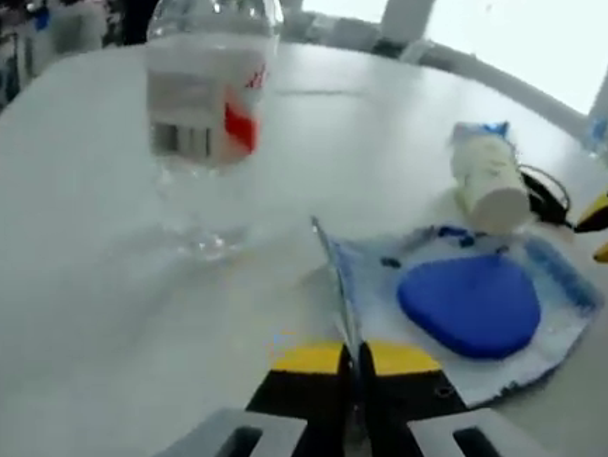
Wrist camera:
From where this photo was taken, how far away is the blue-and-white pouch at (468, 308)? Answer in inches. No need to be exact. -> about 6 inches
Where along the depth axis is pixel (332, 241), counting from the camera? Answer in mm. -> about 180 millimeters
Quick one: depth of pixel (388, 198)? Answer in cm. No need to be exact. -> about 24 centimeters
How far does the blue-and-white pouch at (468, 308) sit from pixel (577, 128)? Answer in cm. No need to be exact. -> about 245 centimeters
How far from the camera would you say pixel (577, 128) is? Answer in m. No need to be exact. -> about 1.43 meters
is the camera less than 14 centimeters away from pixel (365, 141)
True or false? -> false
